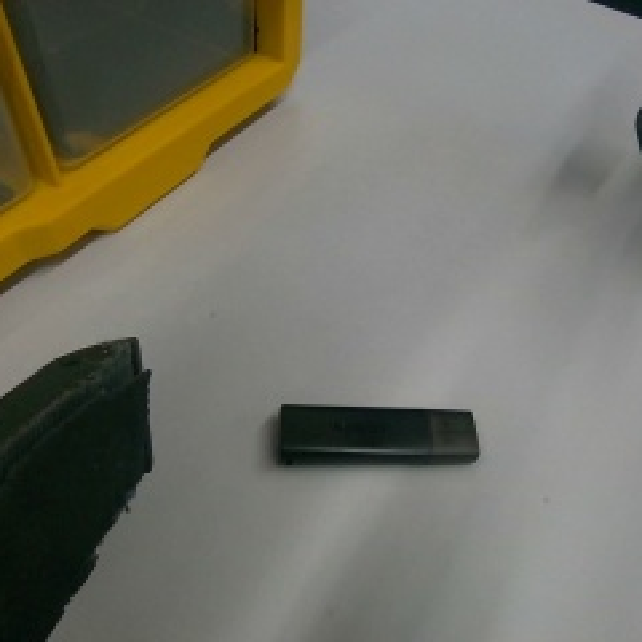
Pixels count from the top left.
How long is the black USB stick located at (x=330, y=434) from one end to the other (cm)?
The maximum extent of the black USB stick located at (x=330, y=434) is roughly 6 centimetres.
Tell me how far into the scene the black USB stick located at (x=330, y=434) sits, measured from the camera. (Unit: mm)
Along the camera's viewing axis, the black USB stick located at (x=330, y=434) is 175 millimetres out.
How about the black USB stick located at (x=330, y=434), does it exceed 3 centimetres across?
No
